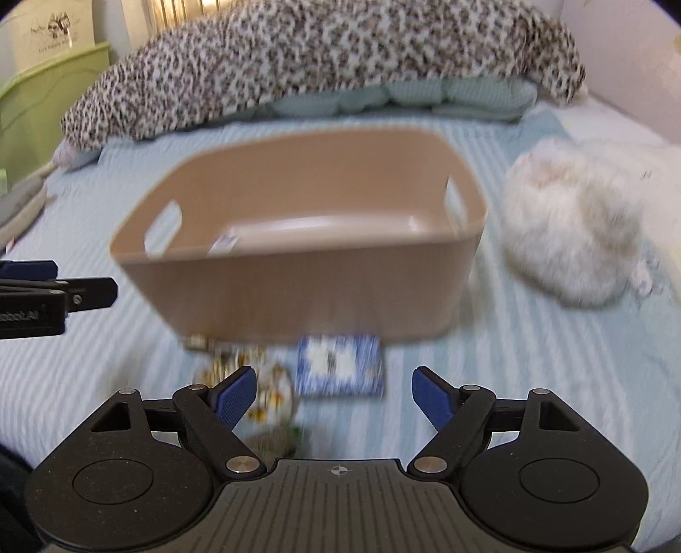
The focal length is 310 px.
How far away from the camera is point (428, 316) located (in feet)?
0.757

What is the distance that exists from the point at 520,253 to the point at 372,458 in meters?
0.218

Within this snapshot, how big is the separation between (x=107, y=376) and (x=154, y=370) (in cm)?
6.3

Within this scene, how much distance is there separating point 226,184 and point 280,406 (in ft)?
0.890

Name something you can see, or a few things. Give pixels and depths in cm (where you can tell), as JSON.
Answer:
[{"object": "white-and-blue packet", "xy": [224, 243]}, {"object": "white fluffy plush", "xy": [570, 230], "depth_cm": 23.4}, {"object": "blue-and-white packet", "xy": [341, 370], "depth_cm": 22.9}, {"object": "tan plastic bin", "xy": [298, 294], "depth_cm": 20.7}, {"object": "yellow-patterned wrapper", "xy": [273, 391], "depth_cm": 22.3}]

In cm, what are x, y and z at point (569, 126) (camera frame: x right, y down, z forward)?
(51.5, -38.4, 49.2)

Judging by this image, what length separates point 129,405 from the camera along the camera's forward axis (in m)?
0.073

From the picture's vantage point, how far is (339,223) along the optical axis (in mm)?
376

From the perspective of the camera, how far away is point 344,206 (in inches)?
14.60

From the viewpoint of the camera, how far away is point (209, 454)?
0.060m

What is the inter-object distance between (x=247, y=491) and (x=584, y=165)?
1.225 ft

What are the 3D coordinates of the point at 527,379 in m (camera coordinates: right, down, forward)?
(0.157, 0.067, 0.225)

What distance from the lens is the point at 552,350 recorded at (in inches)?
9.37

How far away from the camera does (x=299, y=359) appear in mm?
238

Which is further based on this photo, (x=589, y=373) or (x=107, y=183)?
(x=107, y=183)

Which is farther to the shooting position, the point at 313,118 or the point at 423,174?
the point at 313,118

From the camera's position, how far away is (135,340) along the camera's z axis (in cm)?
28.4

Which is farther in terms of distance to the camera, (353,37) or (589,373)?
(353,37)
